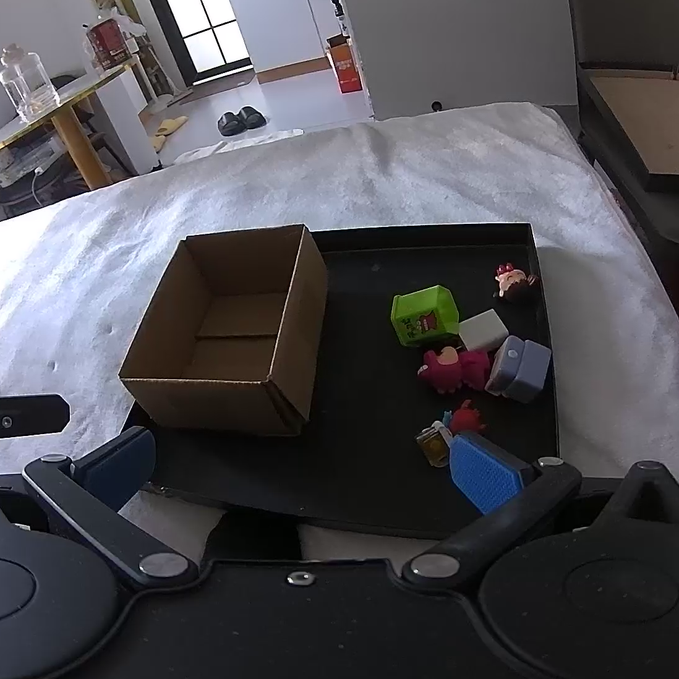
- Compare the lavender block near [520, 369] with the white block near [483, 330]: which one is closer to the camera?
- It looks like the lavender block is nearer.
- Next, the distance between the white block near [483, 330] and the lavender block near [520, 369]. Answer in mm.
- My estimate is 65 millimeters.
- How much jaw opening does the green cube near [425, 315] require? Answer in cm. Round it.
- 6 centimeters
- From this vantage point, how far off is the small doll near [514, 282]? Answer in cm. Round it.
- That's 40 centimeters.
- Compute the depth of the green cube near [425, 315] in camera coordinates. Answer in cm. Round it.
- Somewhere near 38 centimeters.
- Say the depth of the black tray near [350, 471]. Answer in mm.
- About 359 millimeters from the camera.
